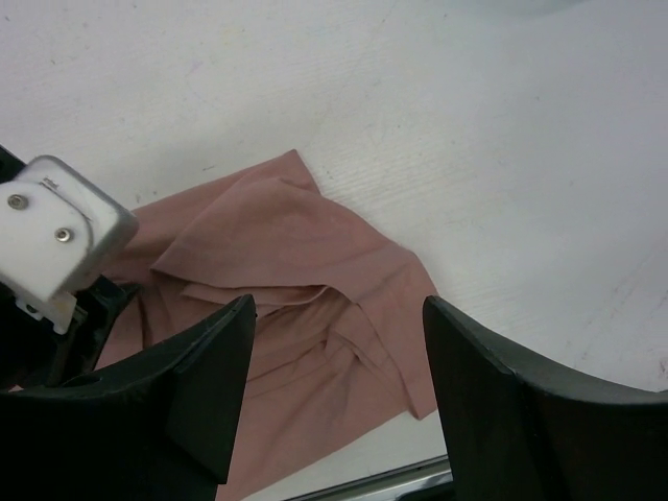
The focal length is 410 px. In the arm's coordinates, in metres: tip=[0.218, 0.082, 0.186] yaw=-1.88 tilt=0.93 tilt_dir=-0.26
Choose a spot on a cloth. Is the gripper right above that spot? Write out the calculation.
Cloth: pixel (339, 364)
Going straight down, the gripper lands at: (353, 294)
Offset right in the picture ≈ -0.013 m
Offset up in the picture ≈ -0.057 m
Picture right, in the arm's axes = (cos(yaw), sin(yaw)) = (cos(-1.88), sin(-1.88)) = (-0.304, -0.953)
Picture up, in the arm's axes = (-sin(yaw), cos(yaw)) = (0.953, -0.304)
Move = offset right × picture right + offset up × picture up = -0.013 × (-0.304, -0.953) + (-0.057) × (0.953, -0.304) = (-0.050, 0.030) m
New position = tip + move = (0.218, 0.082) + (-0.050, 0.030) = (0.168, 0.112) m
Length of the move = √((-0.050)² + 0.030²) = 0.058 m
Lined up (within 0.02 m)? 0.058 ≥ 0.02, so no
